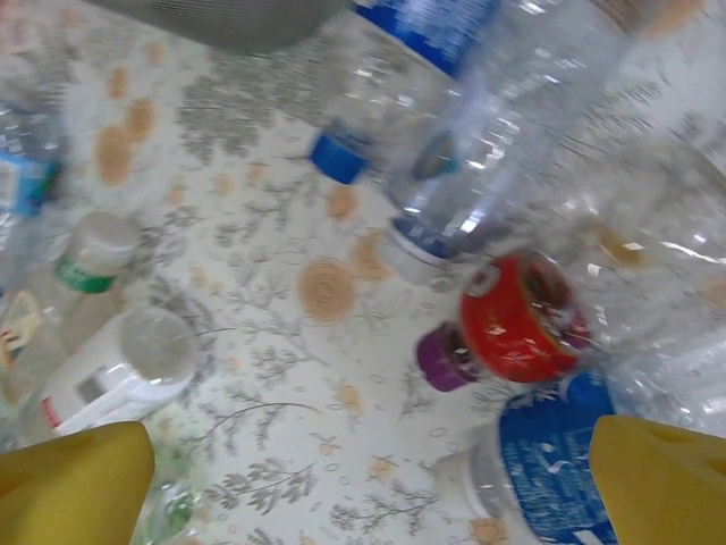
Which is nearer to bumping into the bottom border of the picture: the blue-label bottle seen at (545,466) or the red-label bottle seen at (522,319)? the blue-label bottle
Suppose two grippers wait at opposite side edges of the image. Which one, right or left, has the shorter reach to the blue-label bottle seen at (545,466)? right
